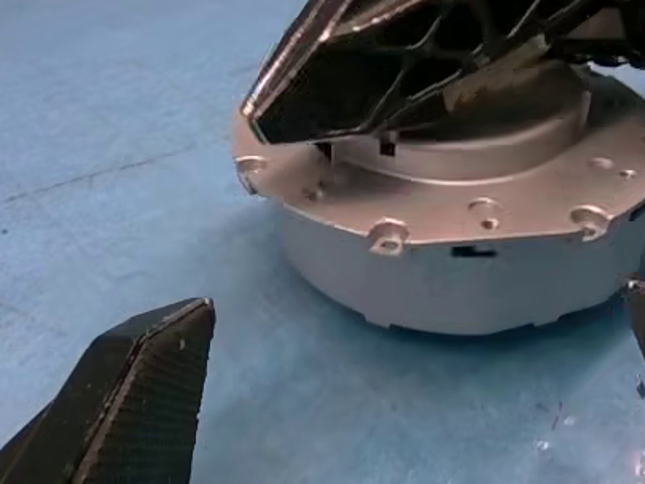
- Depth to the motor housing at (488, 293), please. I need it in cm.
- roughly 12.0 centimeters
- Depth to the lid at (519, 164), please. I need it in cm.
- roughly 12.6 centimeters
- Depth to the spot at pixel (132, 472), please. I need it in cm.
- roughly 7.4 centimeters
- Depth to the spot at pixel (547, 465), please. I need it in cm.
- roughly 11.4 centimeters
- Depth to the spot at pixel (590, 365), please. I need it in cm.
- roughly 13.1 centimeters
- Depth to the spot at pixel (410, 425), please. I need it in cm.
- roughly 12.3 centimeters
